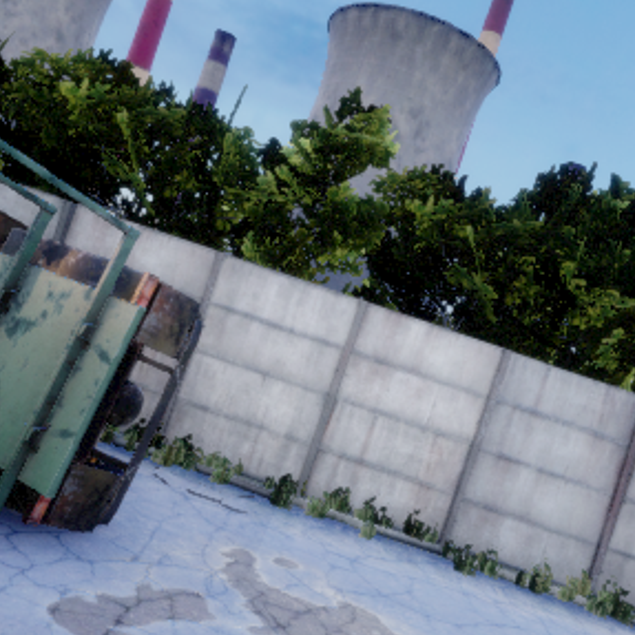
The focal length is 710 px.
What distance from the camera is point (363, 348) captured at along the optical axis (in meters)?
12.9

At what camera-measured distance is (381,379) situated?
1286 cm

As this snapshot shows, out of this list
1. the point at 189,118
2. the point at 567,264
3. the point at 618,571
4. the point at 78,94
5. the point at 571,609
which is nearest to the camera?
the point at 571,609

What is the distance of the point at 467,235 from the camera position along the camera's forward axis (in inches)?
658

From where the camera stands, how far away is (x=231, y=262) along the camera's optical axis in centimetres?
1298

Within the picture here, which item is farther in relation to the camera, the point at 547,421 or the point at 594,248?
the point at 594,248

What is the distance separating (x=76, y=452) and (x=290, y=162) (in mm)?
9224

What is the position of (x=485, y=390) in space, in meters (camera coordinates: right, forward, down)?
(3.07, 12.78, 1.35)

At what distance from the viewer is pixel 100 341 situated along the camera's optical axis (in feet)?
23.1

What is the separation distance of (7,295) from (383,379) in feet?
22.8

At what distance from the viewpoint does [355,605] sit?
27.4ft

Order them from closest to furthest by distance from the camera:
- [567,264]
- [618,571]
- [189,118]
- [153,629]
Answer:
[153,629]
[618,571]
[567,264]
[189,118]

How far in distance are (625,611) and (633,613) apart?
1.07 m

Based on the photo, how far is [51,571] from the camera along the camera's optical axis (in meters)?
6.64

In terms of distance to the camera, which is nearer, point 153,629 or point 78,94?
point 153,629

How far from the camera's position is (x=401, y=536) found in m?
11.9

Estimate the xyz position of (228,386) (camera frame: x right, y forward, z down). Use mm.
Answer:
(-1602, 12943, 1276)

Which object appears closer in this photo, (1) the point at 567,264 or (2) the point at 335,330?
(2) the point at 335,330

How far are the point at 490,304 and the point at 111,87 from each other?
9.43 metres

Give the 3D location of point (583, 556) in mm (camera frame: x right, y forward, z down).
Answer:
(4834, 12634, 4356)

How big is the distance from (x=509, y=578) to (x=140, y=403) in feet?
23.8

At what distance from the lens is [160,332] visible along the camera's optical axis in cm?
779

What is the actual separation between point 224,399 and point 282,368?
1.20 meters
